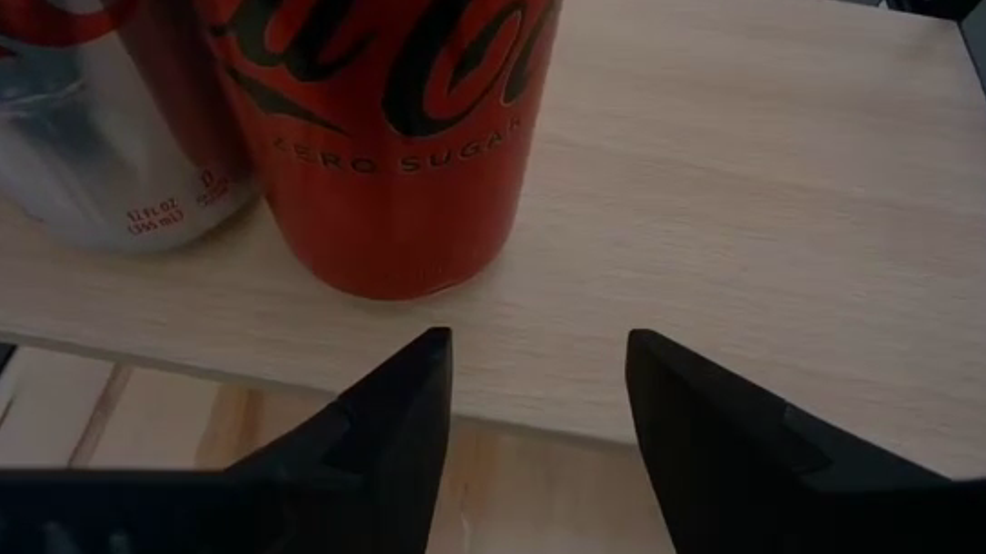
<question>Is the board at (759,197) positioned on the right or on the left of the orange-red can at (382,106), as seen in the image?</question>
<answer>right</answer>
<question>Would a robot that picked up the board at (759,197) and carried it to the orange-red can at (382,106) need to move it farther from the camera or closer to the camera?</question>
<answer>closer</answer>
